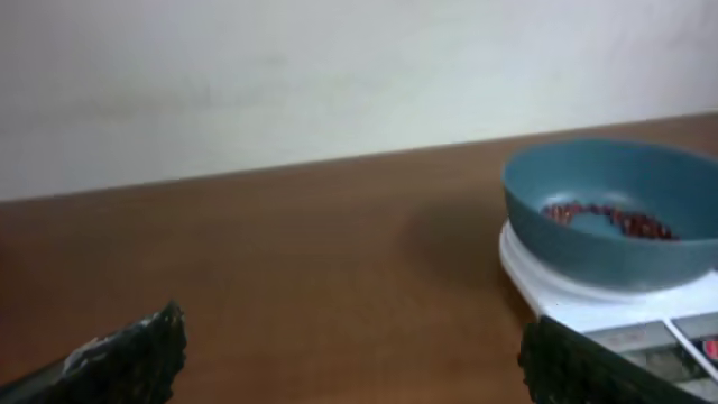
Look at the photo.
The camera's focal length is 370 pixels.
Q: Quick one: lateral offset from the jaws to the bowl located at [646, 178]? Measure in cm.
A: 26.5 to the right
Q: Is the scale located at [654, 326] less than 13cm from where the fingers end?
A: No.
Q: What forward distance along the tool axis separates the fingertips from the bowl? Measure in cm.
A: 23.8
